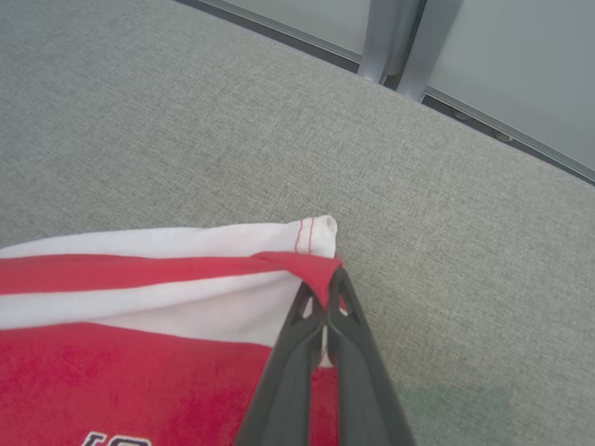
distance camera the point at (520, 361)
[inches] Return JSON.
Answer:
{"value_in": 4.9}
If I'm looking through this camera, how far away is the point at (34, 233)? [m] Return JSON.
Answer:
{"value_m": 0.158}
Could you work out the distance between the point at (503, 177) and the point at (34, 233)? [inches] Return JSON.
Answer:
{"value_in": 9.6}
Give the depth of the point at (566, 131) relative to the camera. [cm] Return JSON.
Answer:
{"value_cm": 39.7}
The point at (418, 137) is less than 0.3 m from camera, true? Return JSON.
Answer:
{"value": true}
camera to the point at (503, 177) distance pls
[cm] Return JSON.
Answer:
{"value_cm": 16.1}
